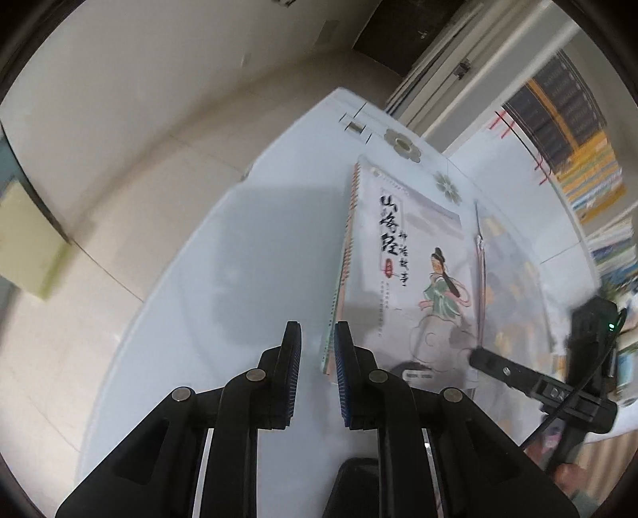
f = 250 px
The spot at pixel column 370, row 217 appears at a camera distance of 216 millimetres.
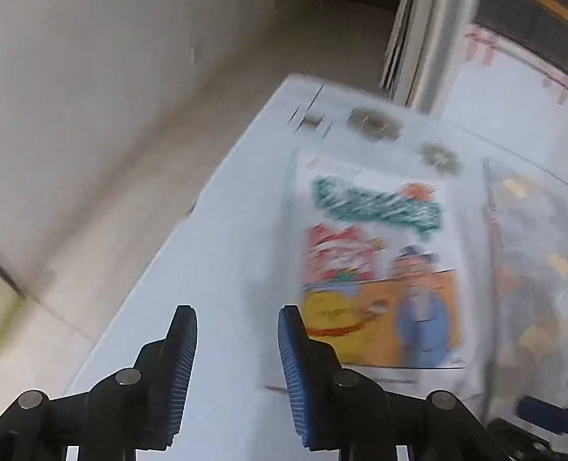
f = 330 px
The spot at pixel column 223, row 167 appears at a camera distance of 397 millimetres.
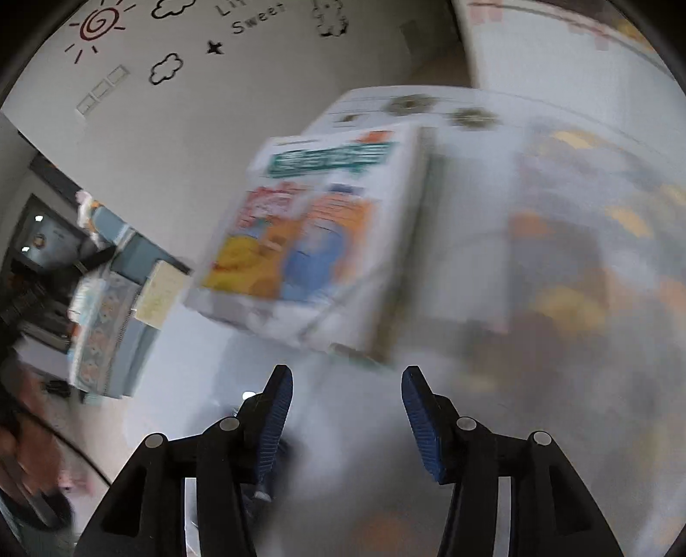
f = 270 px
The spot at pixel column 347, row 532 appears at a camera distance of 123 millimetres.
